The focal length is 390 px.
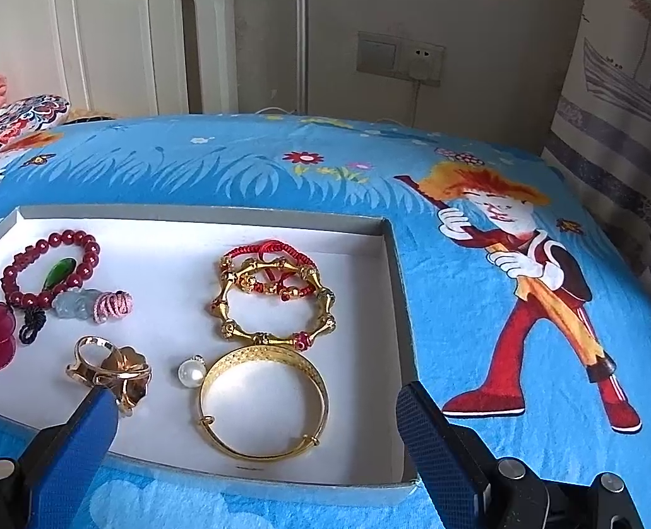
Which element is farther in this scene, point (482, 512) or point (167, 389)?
point (167, 389)

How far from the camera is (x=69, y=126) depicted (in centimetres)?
46.5

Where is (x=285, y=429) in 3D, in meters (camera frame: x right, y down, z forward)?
(-0.017, 0.075, 0.167)

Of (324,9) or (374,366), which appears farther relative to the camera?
(324,9)

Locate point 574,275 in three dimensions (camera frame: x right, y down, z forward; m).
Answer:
(0.219, 0.006, 0.289)

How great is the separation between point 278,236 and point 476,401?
0.533 feet

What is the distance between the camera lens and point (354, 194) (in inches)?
13.66

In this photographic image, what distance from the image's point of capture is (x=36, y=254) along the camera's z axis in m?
0.234

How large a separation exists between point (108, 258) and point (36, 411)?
0.403 ft

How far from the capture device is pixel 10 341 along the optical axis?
16.5 centimetres

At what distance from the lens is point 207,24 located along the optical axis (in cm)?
68.2

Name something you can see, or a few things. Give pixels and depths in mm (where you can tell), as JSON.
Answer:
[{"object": "dark red bead bracelet", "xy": [51, 268]}, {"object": "shallow grey tray", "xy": [400, 312], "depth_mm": 199}, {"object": "plain gold bangle", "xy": [264, 407]}]

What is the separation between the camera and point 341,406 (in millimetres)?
180

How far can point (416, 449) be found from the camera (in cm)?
9.5

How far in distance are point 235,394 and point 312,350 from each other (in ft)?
0.159

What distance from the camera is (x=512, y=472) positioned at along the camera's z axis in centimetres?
7.0

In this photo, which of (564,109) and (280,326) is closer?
(280,326)

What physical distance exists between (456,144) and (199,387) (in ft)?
1.474
